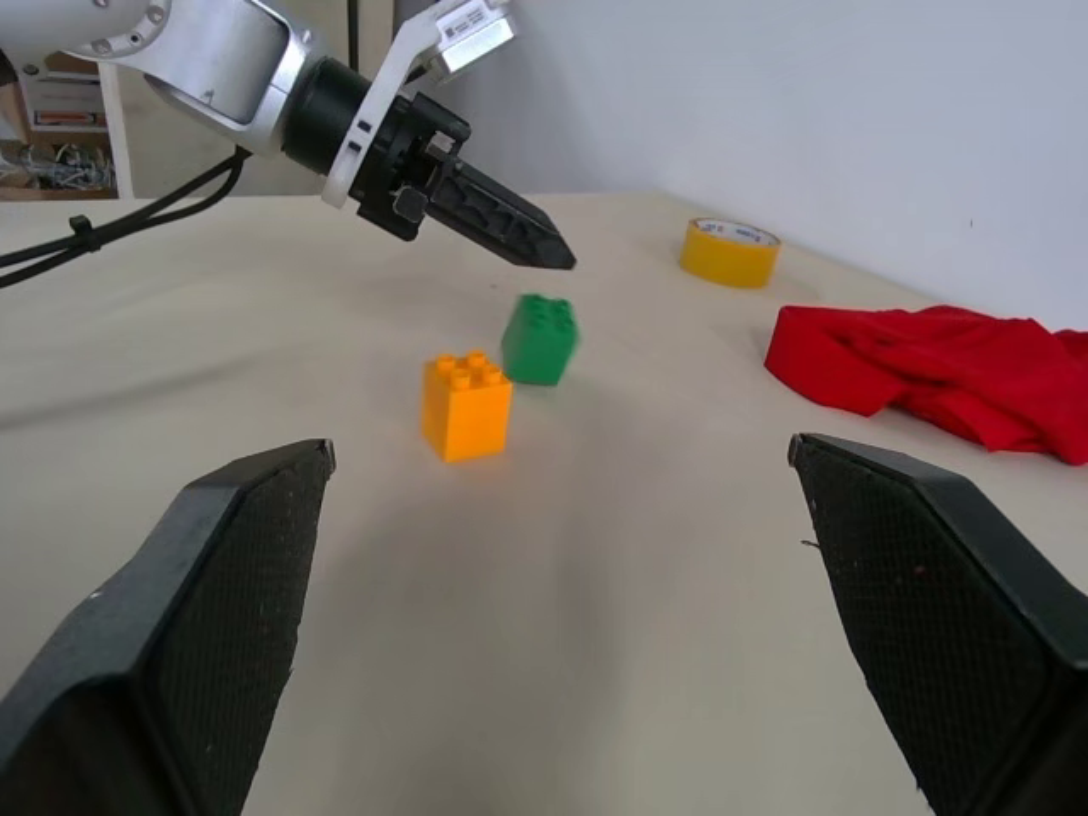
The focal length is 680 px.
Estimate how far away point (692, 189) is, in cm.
88.0
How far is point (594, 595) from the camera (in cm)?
24.6
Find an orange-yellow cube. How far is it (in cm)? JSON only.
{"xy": [468, 405], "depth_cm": 30.0}
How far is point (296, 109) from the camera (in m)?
0.289
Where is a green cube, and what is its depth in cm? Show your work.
Pixel: (543, 337)
Edge pixels: (531, 384), (548, 297)
Size in pixels = √((548 - 531)² + (384 - 297)²) = 89 px
True size ≈ 4.7 cm
Depth = focal length · true size / size in pixels = 680 · 4.7 / 89 = 35.9 cm
